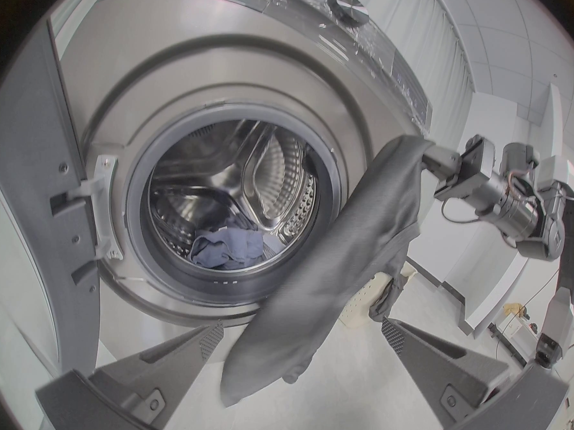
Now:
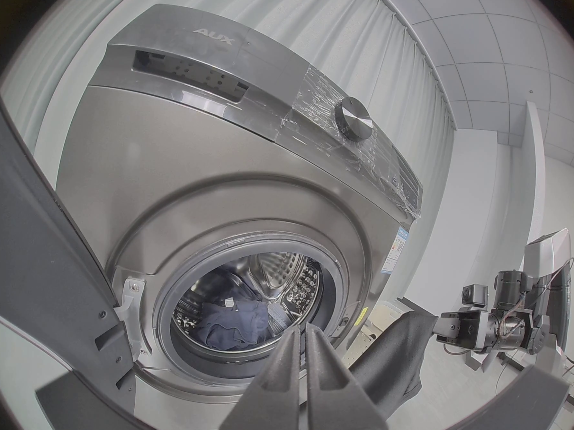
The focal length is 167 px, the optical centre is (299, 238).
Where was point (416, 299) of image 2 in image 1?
[416, 256]
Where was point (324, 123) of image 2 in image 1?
[316, 4]
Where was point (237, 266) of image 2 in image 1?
[231, 191]
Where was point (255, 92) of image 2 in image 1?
out of view
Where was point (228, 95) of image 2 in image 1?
out of view
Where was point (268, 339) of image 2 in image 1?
[260, 262]
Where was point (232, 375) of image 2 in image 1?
[217, 294]
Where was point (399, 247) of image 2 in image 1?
hidden
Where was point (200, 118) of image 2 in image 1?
out of view
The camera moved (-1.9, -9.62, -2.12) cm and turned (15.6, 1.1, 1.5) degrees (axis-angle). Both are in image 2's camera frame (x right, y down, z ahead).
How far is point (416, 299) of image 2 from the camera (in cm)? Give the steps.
Match in image 1: (416, 256)
Lens distortion: too large to triangulate
Depth by eye ≈ 192.2 cm
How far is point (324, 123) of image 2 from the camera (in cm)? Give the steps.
Match in image 1: (316, 4)
Lens distortion: too large to triangulate
Depth by eye ≈ 16.3 cm
